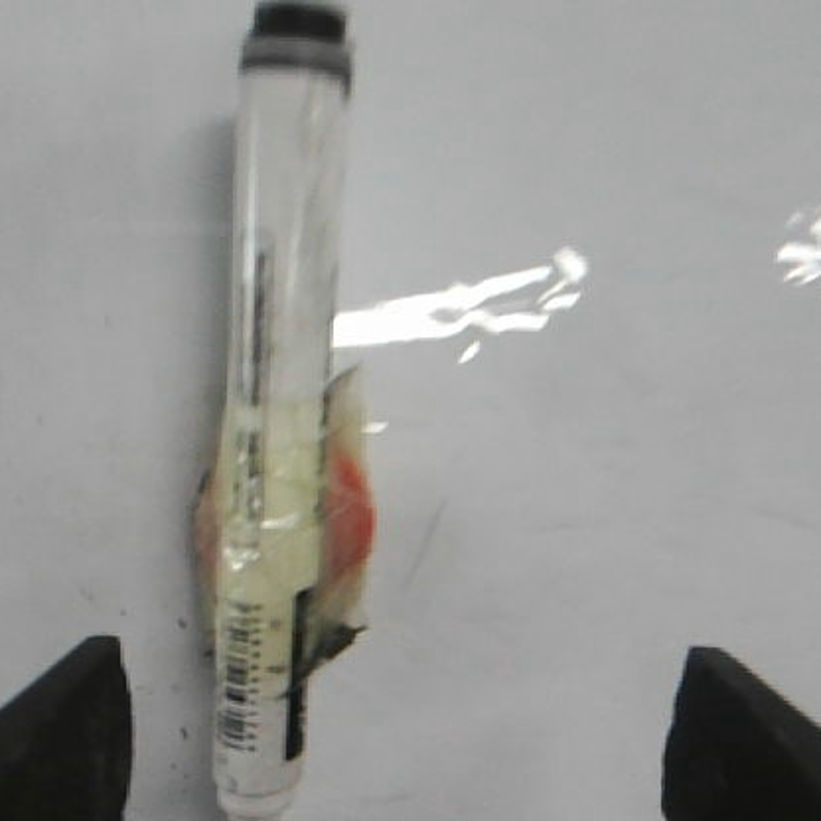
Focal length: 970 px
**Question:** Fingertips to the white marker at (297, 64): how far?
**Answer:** roughly 9.1 cm

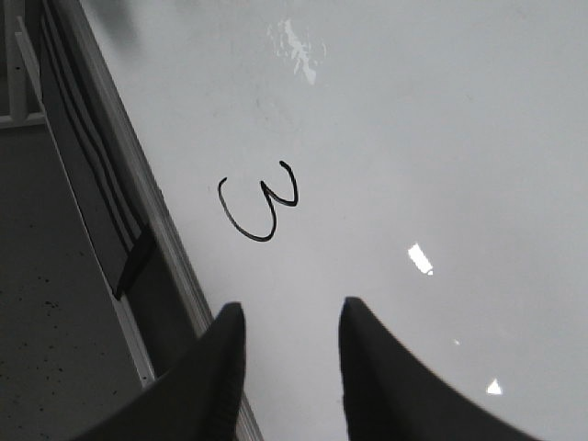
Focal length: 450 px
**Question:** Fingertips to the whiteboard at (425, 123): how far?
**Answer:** roughly 23.3 cm

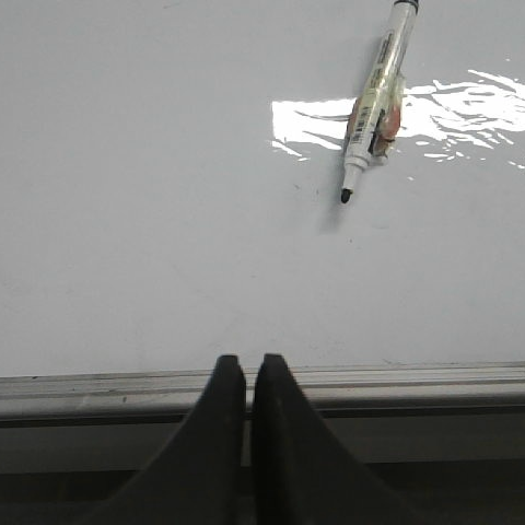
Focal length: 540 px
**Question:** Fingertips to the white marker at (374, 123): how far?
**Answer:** roughly 22.1 cm

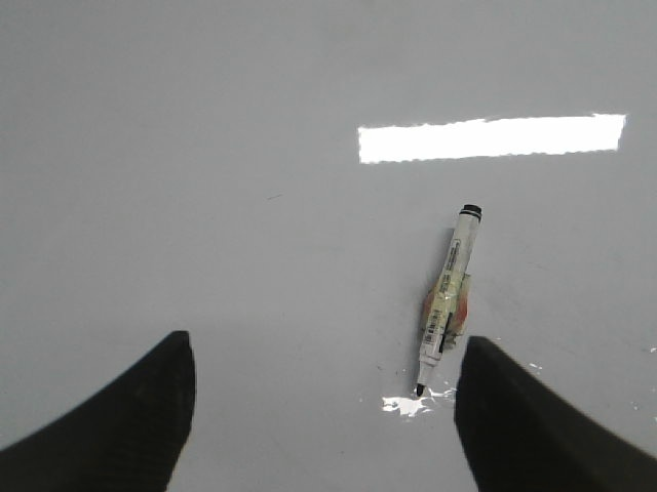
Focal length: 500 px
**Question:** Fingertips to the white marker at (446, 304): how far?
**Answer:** roughly 24.3 cm

